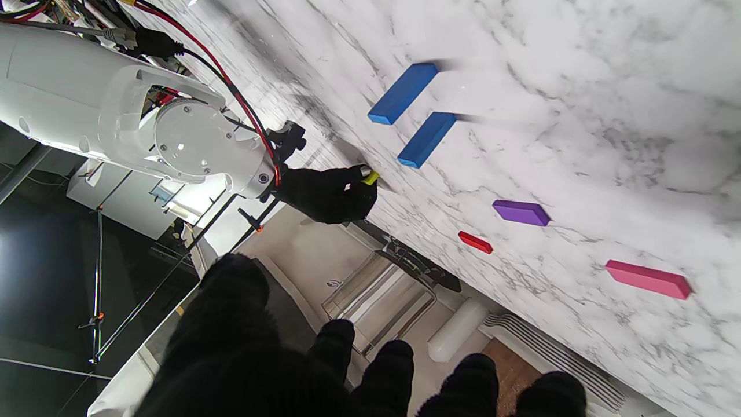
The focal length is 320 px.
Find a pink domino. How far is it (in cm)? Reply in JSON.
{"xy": [664, 282], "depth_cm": 19.5}
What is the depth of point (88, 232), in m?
3.876
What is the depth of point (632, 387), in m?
0.507
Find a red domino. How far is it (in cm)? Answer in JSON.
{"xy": [469, 239], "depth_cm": 40.1}
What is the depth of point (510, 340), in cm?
64.2
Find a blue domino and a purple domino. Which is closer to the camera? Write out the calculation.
Blue domino: at (420, 73), depth ≈ 18.5 cm
Purple domino: at (516, 212), depth ≈ 25.3 cm
Comparison: 18.5 < 25.3
Closer to the camera: blue domino
